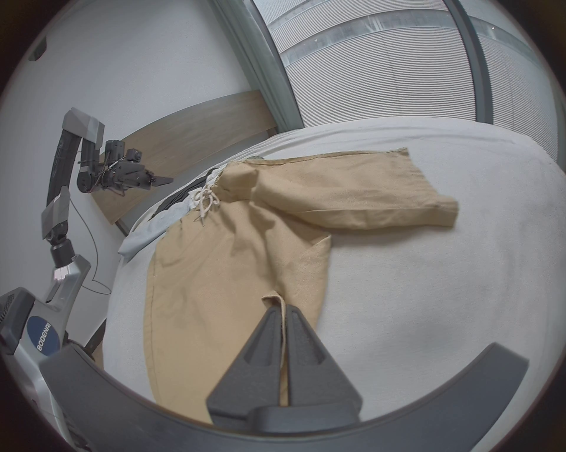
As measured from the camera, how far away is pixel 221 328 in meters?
0.11

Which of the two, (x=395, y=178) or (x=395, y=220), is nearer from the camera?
(x=395, y=220)

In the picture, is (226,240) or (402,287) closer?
(402,287)

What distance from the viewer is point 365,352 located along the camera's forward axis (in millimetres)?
64

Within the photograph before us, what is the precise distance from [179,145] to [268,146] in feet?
1.95

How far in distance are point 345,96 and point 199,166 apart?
44.59 inches

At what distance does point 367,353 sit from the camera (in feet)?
0.20

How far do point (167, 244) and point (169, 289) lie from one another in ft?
0.43

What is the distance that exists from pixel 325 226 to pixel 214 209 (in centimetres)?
26.9

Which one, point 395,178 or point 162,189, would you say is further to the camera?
point 162,189

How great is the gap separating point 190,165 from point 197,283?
99.4 centimetres

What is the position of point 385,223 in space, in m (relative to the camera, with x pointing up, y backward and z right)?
(0.003, -0.113, 0.087)

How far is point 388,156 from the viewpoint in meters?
0.23

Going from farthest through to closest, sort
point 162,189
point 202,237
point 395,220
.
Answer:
point 162,189
point 202,237
point 395,220

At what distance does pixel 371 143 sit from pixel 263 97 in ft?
4.26

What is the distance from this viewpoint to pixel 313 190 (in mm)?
161

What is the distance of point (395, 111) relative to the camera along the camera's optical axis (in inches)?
26.20

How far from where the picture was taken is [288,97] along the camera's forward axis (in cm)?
98.9

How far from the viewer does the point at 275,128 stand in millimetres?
1274

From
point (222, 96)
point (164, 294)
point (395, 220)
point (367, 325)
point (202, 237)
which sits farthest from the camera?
point (222, 96)

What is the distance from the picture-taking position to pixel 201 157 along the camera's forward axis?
2.981ft

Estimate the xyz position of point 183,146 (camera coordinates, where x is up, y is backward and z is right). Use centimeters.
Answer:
(52.8, -80.9, -64.2)

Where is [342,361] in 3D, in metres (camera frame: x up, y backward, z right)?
(-0.076, -0.066, 0.034)
